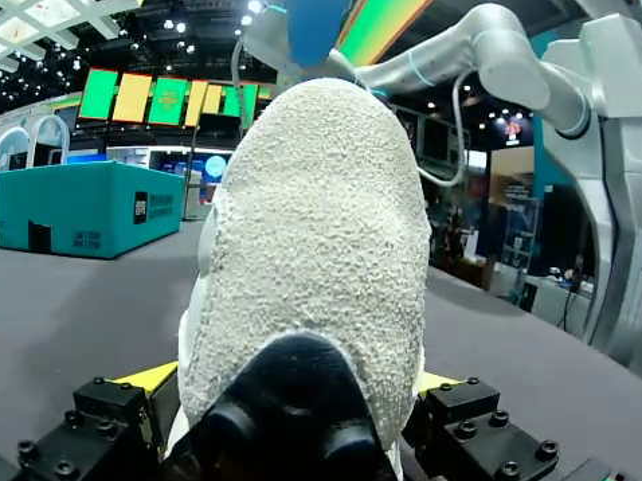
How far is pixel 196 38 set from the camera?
4461 millimetres

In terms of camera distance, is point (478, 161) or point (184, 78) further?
point (184, 78)

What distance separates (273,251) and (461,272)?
351.7 cm

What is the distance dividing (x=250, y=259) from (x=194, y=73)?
21.606 feet

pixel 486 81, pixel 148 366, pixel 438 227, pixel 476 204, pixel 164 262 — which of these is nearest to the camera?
pixel 148 366

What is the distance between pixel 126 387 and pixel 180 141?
5956mm

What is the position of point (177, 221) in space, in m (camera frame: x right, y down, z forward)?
(-0.349, -0.054, 0.637)

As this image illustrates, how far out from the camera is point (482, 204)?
11.471 ft

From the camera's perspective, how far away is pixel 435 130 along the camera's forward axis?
8.389 feet

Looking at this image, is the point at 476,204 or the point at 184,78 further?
the point at 184,78

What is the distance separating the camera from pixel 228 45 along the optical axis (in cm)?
486.8

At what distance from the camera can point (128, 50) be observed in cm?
402.7

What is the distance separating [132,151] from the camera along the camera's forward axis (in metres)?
4.61

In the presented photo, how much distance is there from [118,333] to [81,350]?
3.4 cm

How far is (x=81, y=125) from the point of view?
161.33 inches

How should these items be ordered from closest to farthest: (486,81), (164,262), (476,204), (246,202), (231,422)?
(231,422)
(246,202)
(164,262)
(486,81)
(476,204)

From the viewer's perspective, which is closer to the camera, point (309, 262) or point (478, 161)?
point (309, 262)

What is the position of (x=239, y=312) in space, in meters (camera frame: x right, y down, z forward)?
(-0.017, 0.015, 0.056)

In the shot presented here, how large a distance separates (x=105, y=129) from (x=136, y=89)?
107.8 centimetres

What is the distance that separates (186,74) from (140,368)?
654.9cm

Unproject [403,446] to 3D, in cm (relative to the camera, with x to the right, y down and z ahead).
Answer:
(3.8, 8.8, 9.6)

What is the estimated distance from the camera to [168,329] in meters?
0.18

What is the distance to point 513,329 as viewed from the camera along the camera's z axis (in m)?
0.27
